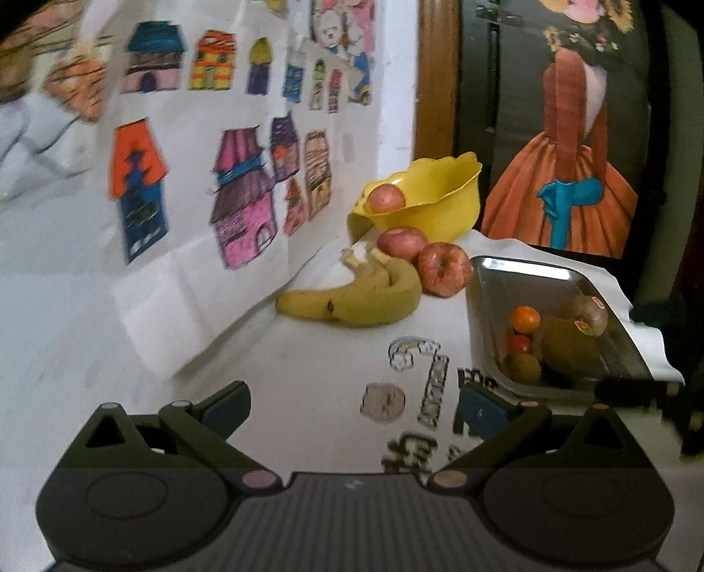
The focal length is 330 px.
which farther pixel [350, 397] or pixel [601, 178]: pixel [601, 178]
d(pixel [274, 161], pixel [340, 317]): 15 centimetres
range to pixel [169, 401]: 20 centimetres
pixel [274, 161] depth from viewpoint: 26 centimetres
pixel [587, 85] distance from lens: 59 centimetres
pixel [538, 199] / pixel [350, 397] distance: 84 centimetres
